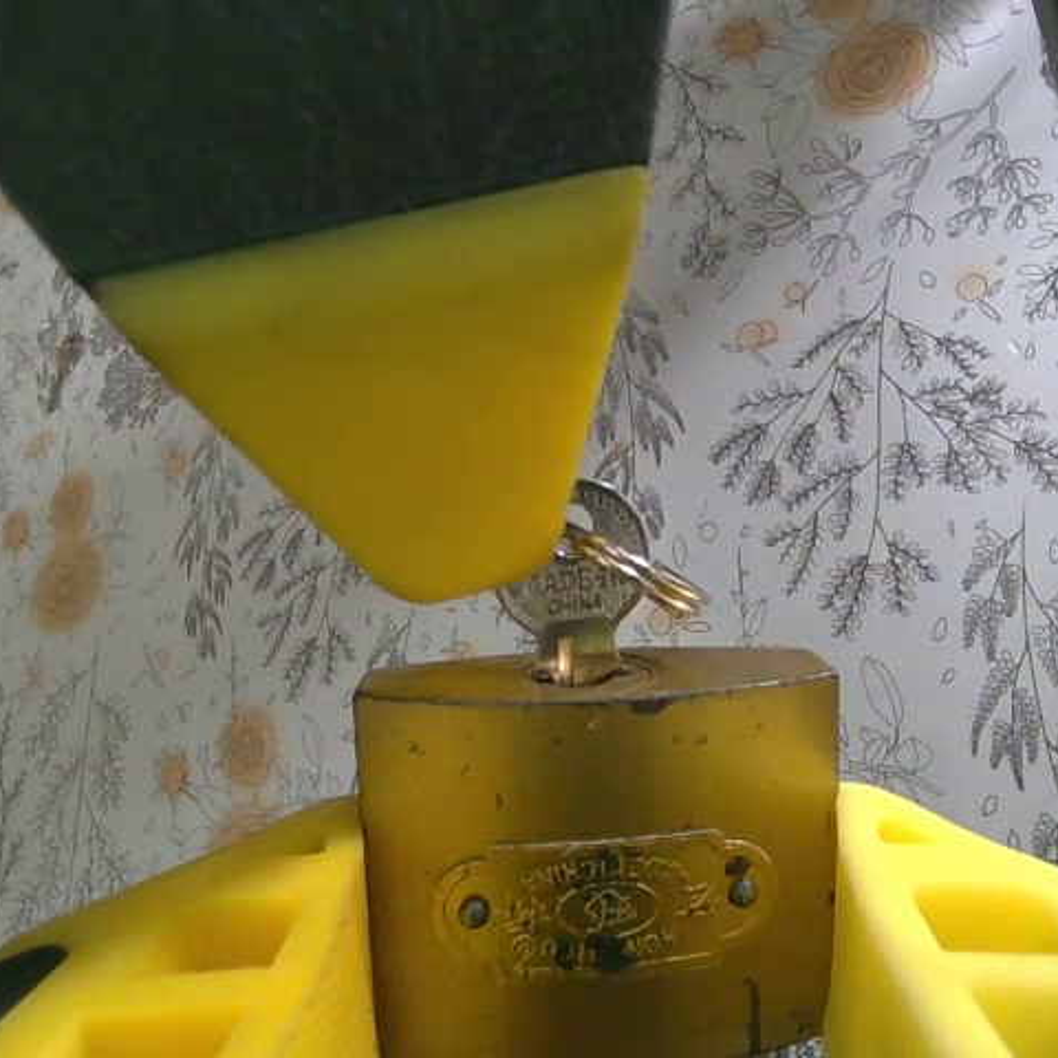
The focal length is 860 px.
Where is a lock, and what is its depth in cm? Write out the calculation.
Location: (600, 854)
Edge pixels: (364, 830), (834, 830)
Span in the image = 834 - 364 = 470 px
Physical span ≈ 4.5 cm
Distance = focal length × physical span / span in the image = 860 × 4.5 / 470 = 8.2 cm
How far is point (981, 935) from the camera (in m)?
0.068
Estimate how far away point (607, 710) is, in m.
0.077
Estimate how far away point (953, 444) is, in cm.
25.2
